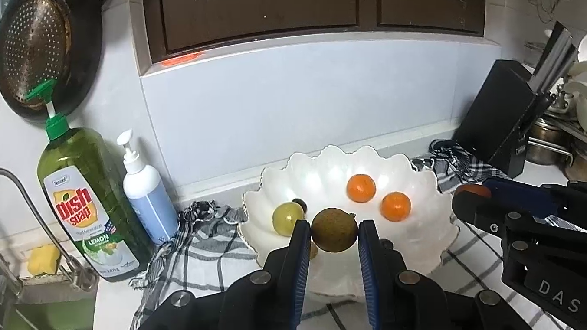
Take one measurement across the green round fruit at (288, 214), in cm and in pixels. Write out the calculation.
Physical span ≈ 4.9 cm
Endpoints: (276, 231), (297, 203)
Apparent span = √((297 − 276)² + (231 − 203)²) = 35 px
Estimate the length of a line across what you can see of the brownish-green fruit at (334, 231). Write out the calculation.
Physical span ≈ 2.2 cm
Endpoints: (334, 207), (334, 252)
Apparent span = 252 − 207 = 45 px
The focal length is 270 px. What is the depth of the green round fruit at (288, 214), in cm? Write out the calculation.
Distance from the camera = focal length × physical span / apparent span = 270 × 4.9 / 35 = 37.8 cm
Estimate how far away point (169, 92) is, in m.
0.313
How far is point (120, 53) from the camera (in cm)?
25.1
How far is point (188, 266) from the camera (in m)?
0.320
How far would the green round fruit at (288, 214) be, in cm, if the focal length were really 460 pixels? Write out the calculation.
Distance from the camera = focal length × physical span / apparent span = 460 × 4.9 / 35 = 64.4 cm
